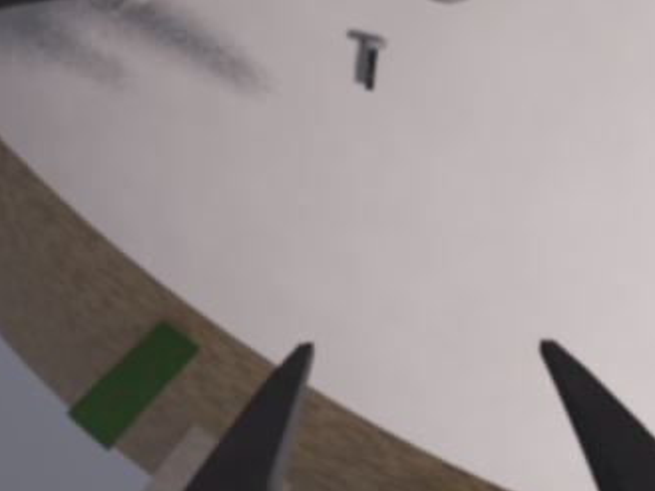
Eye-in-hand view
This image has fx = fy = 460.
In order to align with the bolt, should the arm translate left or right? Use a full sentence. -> Compared with the jaws, the bolt is off to the left.
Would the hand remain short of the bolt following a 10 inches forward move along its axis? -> no
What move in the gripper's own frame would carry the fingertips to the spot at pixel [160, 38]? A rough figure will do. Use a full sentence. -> The arm brings its fingertips to the spot at pixel [160, 38] by translating the gripper 7 inches to the left, 5 inches up and 8 inches forward.
